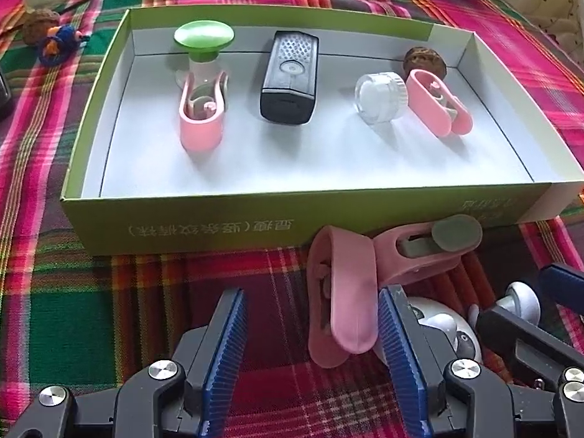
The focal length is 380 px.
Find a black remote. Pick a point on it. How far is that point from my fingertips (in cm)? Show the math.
Where the fingertips would meet: at (311, 298), depth ≈ 13.1 cm
Black remote: at (289, 77), depth ≈ 18.7 cm
Forward = object depth - fingertip depth = 18.7 - 13.1 = 5.6 cm
Right of the fingertips ≈ -1.1 cm
Down from the fingertips ≈ -9.6 cm
Distance = sqrt(forward^2 + right^2 + down^2) = sqrt(5.6^2 + (-1.1)^2 + (-9.6)^2) = 11.2 cm
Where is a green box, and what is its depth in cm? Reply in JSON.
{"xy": [287, 226], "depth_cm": 14.0}
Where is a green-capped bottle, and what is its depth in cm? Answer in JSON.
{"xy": [203, 48], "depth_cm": 18.0}
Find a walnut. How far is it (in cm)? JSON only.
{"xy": [425, 60], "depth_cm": 23.0}
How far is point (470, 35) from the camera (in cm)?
25.1
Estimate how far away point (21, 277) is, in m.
0.122
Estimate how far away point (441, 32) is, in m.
0.247
